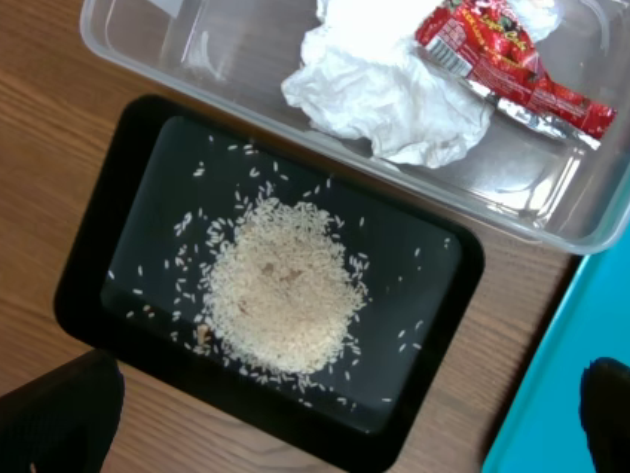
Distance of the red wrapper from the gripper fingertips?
about 27.3 centimetres

